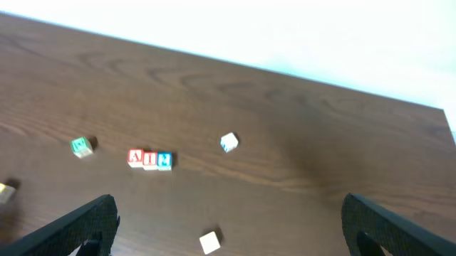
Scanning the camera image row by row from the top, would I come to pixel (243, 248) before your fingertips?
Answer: no
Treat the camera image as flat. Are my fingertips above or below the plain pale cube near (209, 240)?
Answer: above
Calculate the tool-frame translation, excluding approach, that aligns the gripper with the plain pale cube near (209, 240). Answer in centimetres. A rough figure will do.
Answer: 3 centimetres left and 31 centimetres down
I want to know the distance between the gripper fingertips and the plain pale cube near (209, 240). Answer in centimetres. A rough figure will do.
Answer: 39 centimetres
